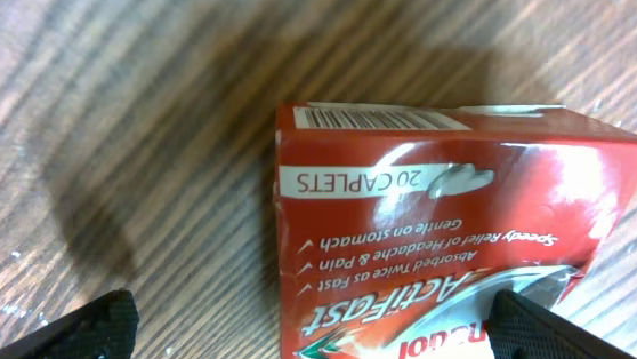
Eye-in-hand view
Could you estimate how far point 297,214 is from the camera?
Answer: Somewhere near 6.3 centimetres.
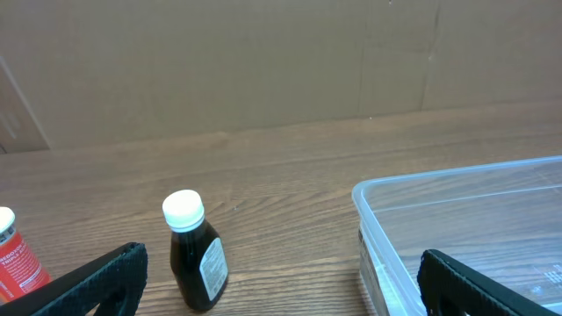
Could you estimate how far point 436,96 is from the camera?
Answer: Somewhere near 62.9 centimetres.
